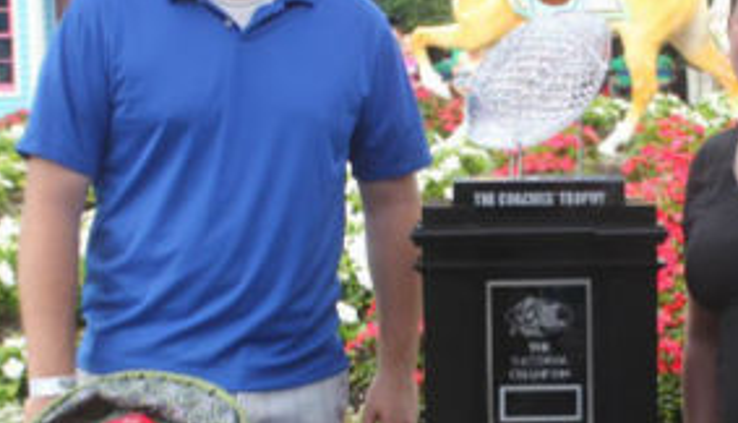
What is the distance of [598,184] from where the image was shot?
2.56 meters

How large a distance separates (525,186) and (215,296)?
0.57 meters

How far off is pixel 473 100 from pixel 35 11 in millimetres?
10887

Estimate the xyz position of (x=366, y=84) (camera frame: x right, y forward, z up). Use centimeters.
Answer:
(0, 256, 22)

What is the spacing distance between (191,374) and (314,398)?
221mm

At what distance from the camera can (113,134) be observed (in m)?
2.46

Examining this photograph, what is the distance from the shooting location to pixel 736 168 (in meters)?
2.46

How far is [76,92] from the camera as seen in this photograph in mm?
2442

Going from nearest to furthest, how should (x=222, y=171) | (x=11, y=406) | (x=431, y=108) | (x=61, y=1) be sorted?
1. (x=222, y=171)
2. (x=11, y=406)
3. (x=431, y=108)
4. (x=61, y=1)

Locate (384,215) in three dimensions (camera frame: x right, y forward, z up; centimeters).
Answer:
(3, 276, -1)

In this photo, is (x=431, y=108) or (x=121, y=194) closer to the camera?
(x=121, y=194)

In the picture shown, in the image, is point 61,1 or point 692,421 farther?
point 61,1

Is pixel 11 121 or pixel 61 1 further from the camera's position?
pixel 61 1

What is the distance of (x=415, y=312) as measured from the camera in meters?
2.84

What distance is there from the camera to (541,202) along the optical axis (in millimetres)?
2563

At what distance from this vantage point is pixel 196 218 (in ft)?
7.92

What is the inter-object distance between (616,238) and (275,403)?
646 millimetres

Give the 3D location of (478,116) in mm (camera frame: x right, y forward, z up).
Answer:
(226, 3047, 196)

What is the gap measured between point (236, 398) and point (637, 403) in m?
0.71

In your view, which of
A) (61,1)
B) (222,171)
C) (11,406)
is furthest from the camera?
(61,1)

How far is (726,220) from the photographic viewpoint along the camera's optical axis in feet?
7.86

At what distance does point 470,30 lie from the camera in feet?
30.5

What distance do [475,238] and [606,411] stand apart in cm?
39
